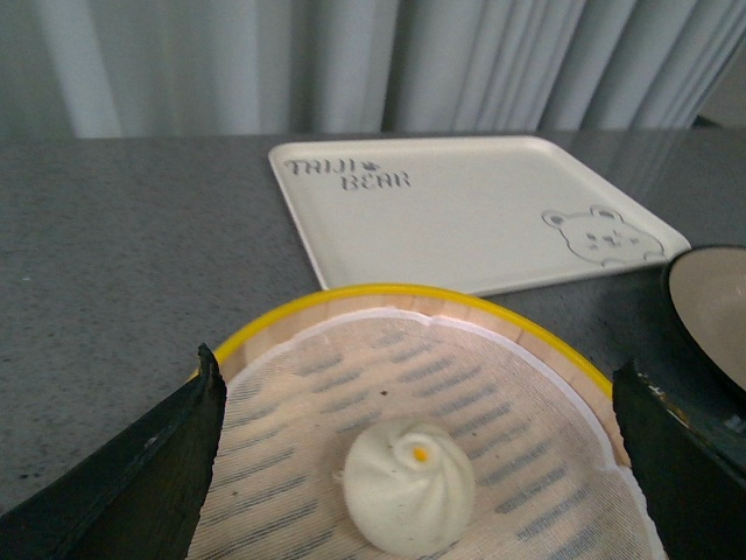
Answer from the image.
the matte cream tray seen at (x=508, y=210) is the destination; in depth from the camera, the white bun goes farther
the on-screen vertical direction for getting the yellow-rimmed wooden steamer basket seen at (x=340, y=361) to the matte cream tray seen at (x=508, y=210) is up
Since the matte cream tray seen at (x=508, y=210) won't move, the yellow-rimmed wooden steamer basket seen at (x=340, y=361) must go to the right in the image to meet it.
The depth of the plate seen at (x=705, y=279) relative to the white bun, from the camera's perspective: farther.
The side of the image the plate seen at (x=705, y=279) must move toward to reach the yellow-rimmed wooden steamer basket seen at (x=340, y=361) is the left.
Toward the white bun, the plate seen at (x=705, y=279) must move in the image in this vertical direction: down.
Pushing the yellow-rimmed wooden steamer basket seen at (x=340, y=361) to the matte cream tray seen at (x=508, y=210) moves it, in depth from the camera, farther
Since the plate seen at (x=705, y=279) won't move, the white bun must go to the right in the image to meet it.
